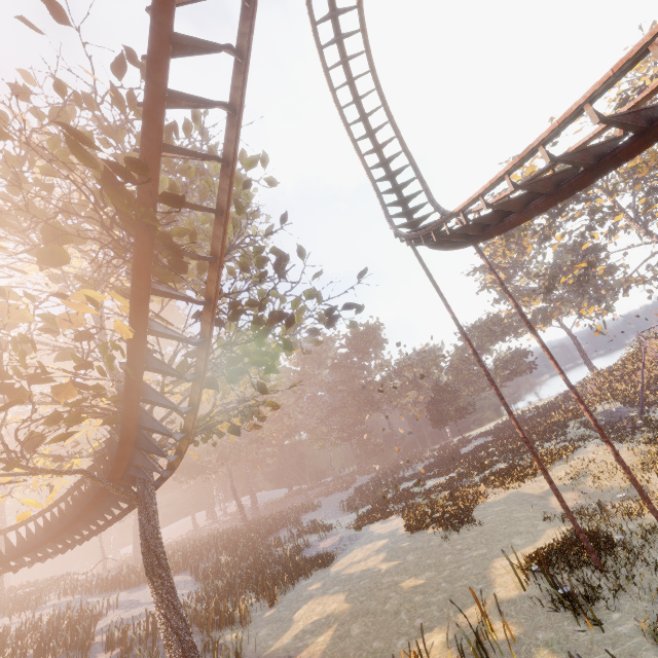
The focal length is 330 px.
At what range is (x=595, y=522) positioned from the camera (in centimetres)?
1237

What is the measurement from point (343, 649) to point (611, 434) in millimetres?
26611

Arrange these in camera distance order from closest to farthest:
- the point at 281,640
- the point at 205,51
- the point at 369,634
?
the point at 205,51
the point at 369,634
the point at 281,640

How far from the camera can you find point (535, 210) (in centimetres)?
794

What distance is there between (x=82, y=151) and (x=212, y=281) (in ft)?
9.46

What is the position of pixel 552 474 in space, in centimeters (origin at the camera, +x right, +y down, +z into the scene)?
(1261, 820, 1855)

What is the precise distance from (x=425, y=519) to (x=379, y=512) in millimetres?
8504

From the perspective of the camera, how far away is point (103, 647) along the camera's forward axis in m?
15.2

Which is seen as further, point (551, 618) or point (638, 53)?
point (551, 618)

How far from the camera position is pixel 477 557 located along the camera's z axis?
1300cm

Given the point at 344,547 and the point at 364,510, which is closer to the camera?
the point at 344,547

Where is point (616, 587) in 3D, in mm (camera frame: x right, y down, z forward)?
(7172, 6453, 8211)

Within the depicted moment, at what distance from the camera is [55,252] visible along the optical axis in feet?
20.7

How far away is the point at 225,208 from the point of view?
6.50 metres

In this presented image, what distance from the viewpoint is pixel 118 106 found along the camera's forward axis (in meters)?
10.2

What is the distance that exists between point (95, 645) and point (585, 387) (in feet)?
170

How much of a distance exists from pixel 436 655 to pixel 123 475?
405 inches

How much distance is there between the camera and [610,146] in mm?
6598

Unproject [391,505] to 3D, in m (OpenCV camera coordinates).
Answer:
(5.25, 14.87, 27.75)

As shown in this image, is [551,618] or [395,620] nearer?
[551,618]

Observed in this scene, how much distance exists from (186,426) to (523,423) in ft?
149

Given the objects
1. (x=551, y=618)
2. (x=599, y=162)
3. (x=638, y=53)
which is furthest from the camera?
(x=551, y=618)

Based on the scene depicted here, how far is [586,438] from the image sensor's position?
22.8m
